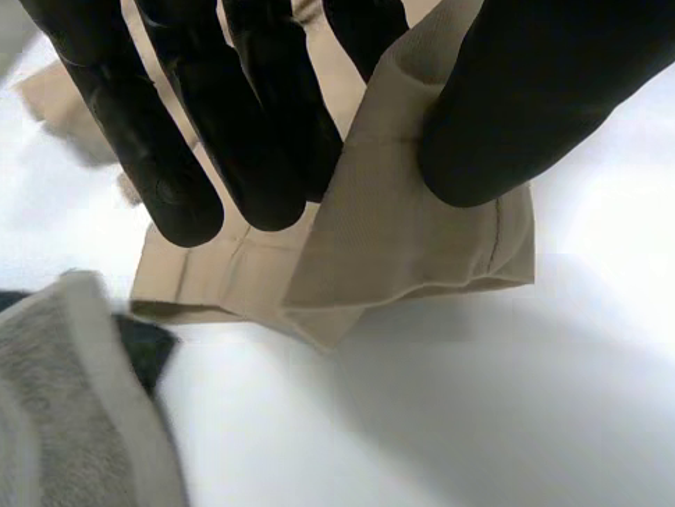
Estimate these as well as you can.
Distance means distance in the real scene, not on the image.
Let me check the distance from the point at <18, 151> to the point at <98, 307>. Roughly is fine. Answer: Approximately 37 centimetres
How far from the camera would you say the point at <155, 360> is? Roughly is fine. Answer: Approximately 28 centimetres
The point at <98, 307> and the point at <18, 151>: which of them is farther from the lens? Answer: The point at <18, 151>
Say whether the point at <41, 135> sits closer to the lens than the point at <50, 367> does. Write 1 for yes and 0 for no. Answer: 0
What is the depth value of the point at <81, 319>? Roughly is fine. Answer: Approximately 27 centimetres
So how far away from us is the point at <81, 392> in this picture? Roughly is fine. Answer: Approximately 26 centimetres
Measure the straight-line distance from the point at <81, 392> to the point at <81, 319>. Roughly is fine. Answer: Approximately 3 centimetres
